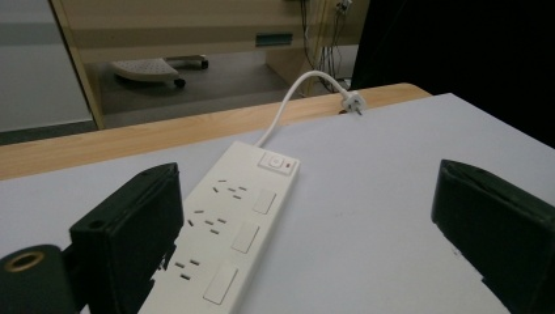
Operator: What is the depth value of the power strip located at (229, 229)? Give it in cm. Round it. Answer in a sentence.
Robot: The power strip located at (229, 229) lies at roughly 25 cm from the camera.
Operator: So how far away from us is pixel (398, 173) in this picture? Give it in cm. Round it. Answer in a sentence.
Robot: The distance between the lens and pixel (398, 173) is 37 cm.
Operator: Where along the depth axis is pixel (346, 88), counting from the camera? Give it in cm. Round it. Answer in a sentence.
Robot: Seen from the camera, pixel (346, 88) lies at a depth of 183 cm.
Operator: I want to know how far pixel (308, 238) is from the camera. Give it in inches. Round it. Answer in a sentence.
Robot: The range from the camera to pixel (308, 238) is 11 in.
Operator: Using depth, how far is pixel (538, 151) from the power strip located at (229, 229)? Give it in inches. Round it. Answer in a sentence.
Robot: Going straight from pixel (538, 151) to the power strip located at (229, 229) covers 20 in.
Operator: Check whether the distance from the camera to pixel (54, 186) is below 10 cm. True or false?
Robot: False.
